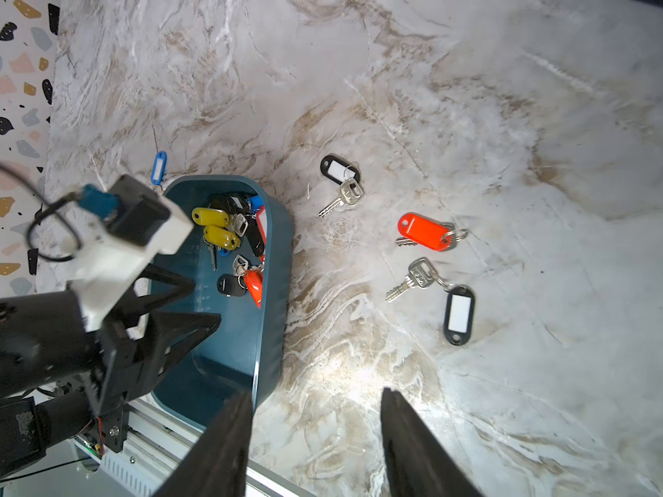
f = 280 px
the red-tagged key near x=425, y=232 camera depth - 26 centimetres.
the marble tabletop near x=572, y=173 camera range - 23 centimetres.
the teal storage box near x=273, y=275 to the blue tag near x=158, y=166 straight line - 28 centimetres.
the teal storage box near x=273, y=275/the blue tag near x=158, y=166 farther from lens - The blue tag.
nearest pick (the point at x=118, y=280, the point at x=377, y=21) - The point at x=118, y=280.
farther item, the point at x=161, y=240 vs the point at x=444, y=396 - The point at x=444, y=396.
